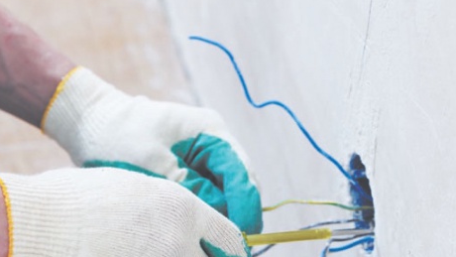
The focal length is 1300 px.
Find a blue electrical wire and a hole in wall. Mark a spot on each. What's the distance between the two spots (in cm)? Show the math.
Blue electrical wire: pixel (286, 109), depth ≈ 99.3 cm
Hole in wall: pixel (360, 198), depth ≈ 94.6 cm
Offset across the image ≈ 8.4 cm
Depth offset = 99.3 − 94.6 = 4.7 cm
Straight-line distance = √(offset across the image² + depth offset²) = √(8.4² + 4.7²) = 9.6 cm
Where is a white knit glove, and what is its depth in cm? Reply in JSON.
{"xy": [112, 243], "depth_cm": 83.7}
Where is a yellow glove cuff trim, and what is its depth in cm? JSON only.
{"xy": [10, 232], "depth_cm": 81.7}
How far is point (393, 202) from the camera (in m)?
0.88
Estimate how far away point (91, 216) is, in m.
0.83
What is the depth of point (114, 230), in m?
0.84
